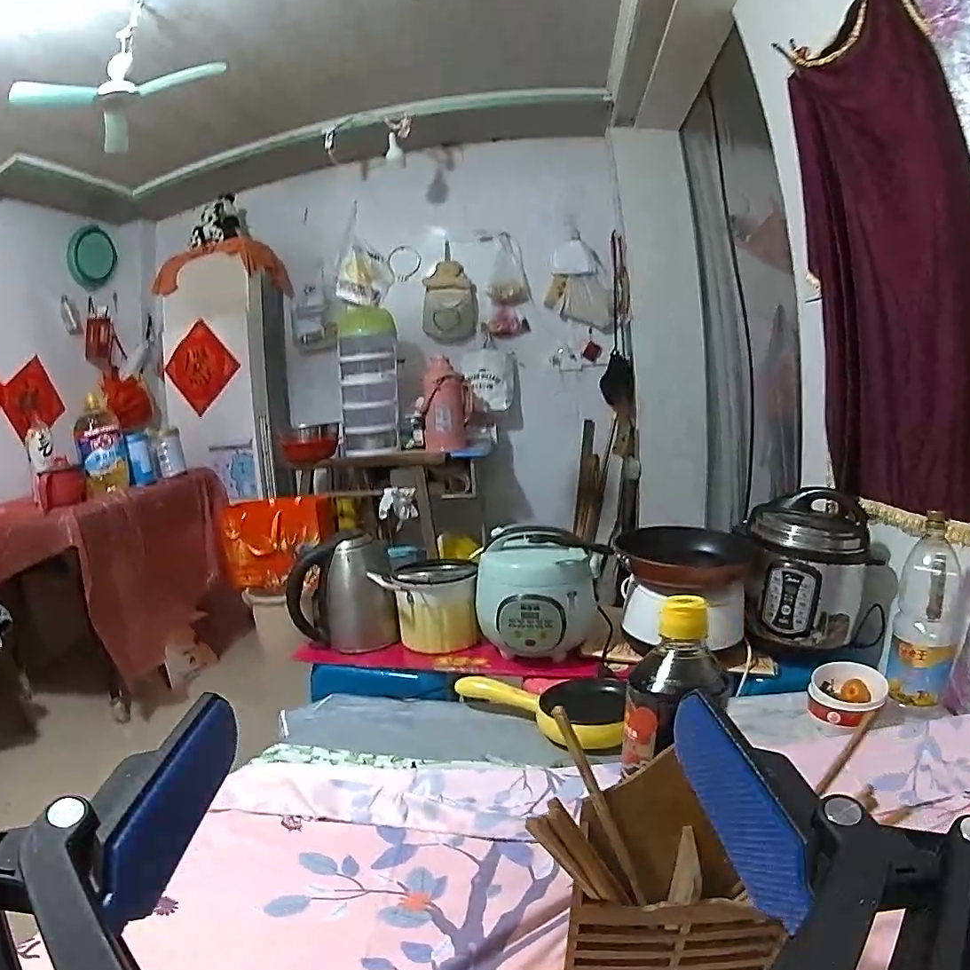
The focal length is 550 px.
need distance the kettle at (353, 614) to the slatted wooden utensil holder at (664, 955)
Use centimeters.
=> Roughly 85.2 cm.
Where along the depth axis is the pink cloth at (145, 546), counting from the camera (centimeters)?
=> Roughly 161.3 cm.
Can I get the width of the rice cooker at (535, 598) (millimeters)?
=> Roughly 211 mm.
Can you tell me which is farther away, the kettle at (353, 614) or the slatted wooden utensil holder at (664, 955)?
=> The kettle.
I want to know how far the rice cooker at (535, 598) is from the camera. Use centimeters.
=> Roughly 89.2 cm.
